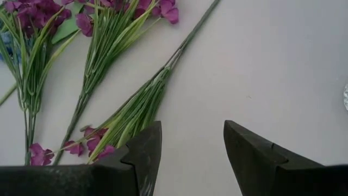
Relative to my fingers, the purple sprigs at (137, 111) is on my left.
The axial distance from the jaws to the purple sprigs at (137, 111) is 10 centimeters.
